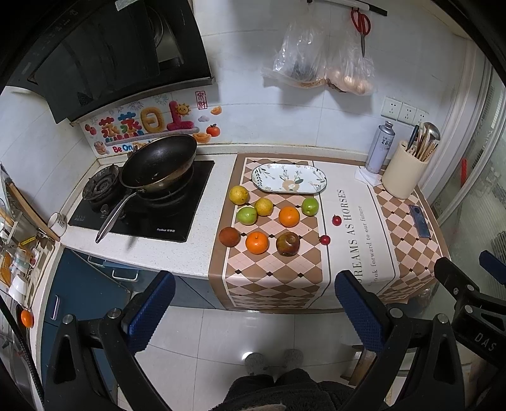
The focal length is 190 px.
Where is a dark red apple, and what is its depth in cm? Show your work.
Location: (288, 243)
Opposite edges: (288, 231), (288, 256)
Apparent size = 256 − 231 = 25 px
Physical size ≈ 6.7 cm
Depth = focal length × physical size ÷ apparent size = 190 × 6.7 ÷ 25 = 50.9 cm
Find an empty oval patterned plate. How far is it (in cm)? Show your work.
Location: (288, 178)
Opposite edges: (251, 176), (327, 180)
Apparent size = √((327 − 251)² + (180 − 176)²) = 76 px
Physical size ≈ 28.7 cm
Depth = focal length × physical size ÷ apparent size = 190 × 28.7 ÷ 76 = 71.8 cm
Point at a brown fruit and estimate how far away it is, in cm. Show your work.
Location: (229, 236)
Opposite edges: (220, 231), (239, 242)
Apparent size = √((239 − 220)² + (242 − 231)²) = 22 px
Physical size ≈ 6.0 cm
Depth = focal length × physical size ÷ apparent size = 190 × 6.0 ÷ 22 = 51.8 cm
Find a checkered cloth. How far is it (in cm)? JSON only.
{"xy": [272, 278], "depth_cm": 49.1}
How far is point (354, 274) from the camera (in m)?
0.478
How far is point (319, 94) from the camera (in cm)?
59.5
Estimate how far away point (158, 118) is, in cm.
71.3
